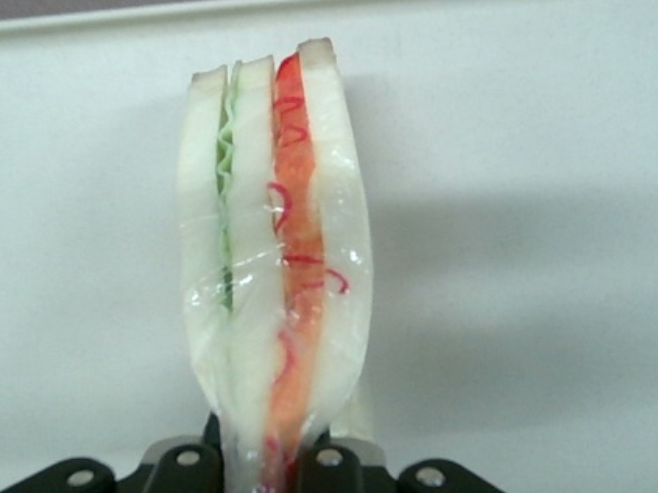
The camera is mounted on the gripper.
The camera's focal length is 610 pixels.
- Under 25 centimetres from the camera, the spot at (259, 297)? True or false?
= True.
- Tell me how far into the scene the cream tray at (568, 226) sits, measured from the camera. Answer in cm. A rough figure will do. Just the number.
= 25
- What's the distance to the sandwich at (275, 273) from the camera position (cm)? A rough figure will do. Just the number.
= 14
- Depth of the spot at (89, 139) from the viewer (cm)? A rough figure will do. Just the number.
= 24
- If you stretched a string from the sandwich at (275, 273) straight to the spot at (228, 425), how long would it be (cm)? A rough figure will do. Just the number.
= 3
